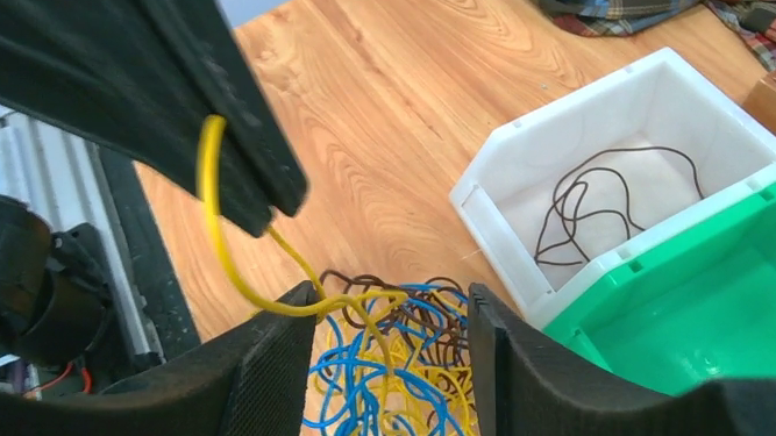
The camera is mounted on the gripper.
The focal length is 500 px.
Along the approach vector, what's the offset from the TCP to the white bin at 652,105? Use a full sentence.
The remaining forward travel before the fingers are even with the white bin at 652,105 is 23.3 cm.
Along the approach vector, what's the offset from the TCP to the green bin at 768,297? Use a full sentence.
The remaining forward travel before the fingers are even with the green bin at 768,297 is 9.9 cm.
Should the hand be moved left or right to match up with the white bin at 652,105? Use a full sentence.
The white bin at 652,105 lies to the gripper's right.
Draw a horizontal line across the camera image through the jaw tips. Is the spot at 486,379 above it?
No.
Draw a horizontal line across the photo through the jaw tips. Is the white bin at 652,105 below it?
No.
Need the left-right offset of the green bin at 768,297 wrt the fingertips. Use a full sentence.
The arm's lateral step to align the jaws with the green bin at 768,297 is 24.2 cm right.
